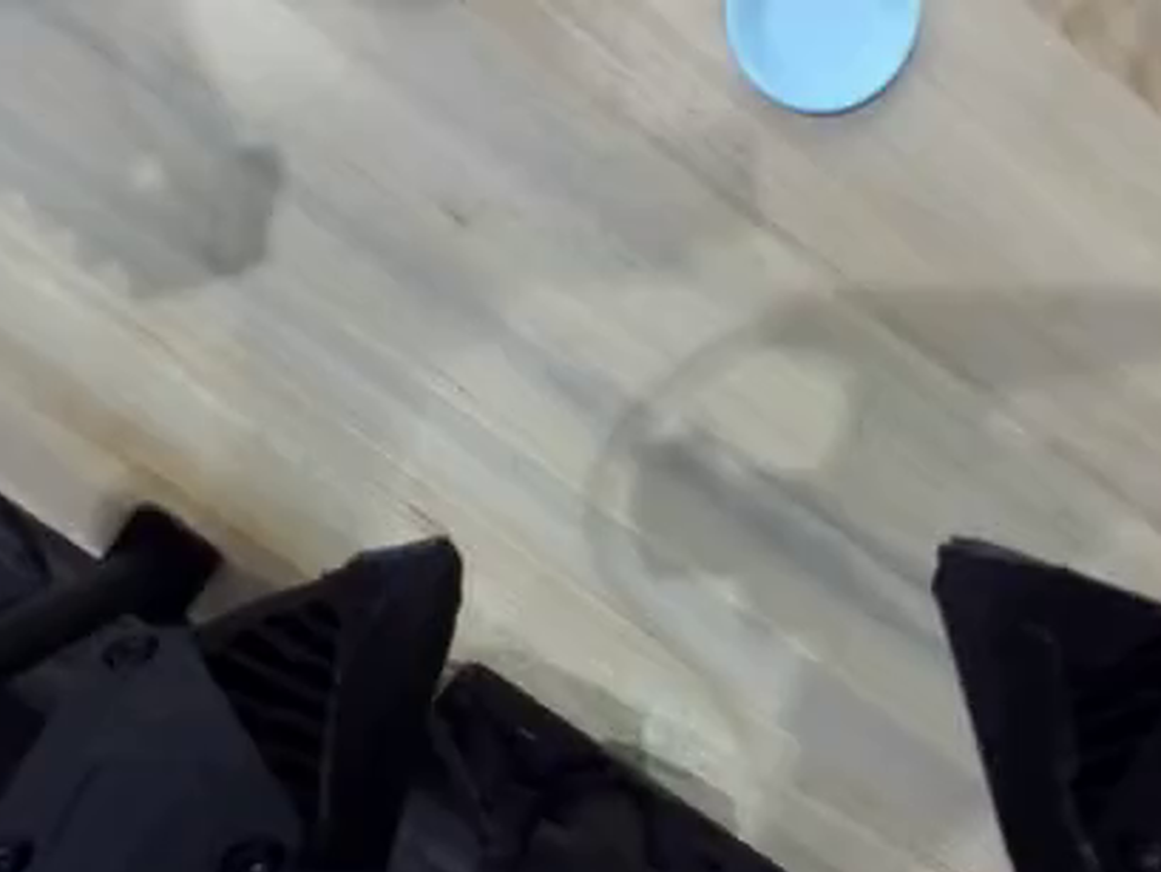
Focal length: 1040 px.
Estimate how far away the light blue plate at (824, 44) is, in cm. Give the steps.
Physical size ≈ 7.1 cm
Edges: (733, 58), (906, 58)
Apparent size = 906 - 733 = 173 px
Depth = focal length * physical size / apparent size = 1040 * 7.1 / 173 = 42.7 cm
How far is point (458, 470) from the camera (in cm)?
49.1
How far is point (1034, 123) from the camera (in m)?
0.438
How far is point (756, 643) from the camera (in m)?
0.503
